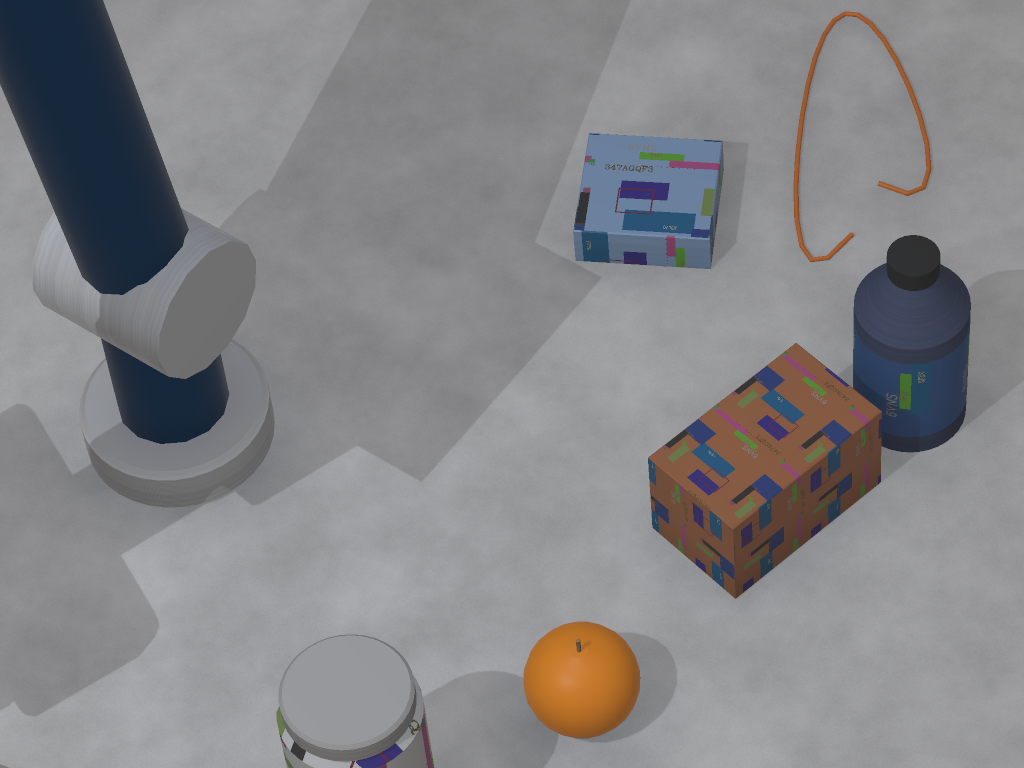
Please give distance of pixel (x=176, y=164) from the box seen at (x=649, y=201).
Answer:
The straight-line distance between pixel (x=176, y=164) and the box seen at (x=649, y=201) is 0.31 meters.
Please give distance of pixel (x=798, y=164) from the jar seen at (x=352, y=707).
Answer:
The straight-line distance between pixel (x=798, y=164) and the jar seen at (x=352, y=707) is 0.56 meters.
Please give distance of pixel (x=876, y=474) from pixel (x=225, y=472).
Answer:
The straight-line distance between pixel (x=876, y=474) and pixel (x=225, y=472) is 0.38 meters.
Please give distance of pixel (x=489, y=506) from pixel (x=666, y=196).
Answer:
The straight-line distance between pixel (x=489, y=506) and pixel (x=666, y=196) is 0.23 meters.
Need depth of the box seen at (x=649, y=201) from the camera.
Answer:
The range from the camera to the box seen at (x=649, y=201) is 2.28 meters.
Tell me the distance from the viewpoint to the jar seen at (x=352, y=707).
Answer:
Looking through the camera, the jar seen at (x=352, y=707) is about 1.94 meters away.
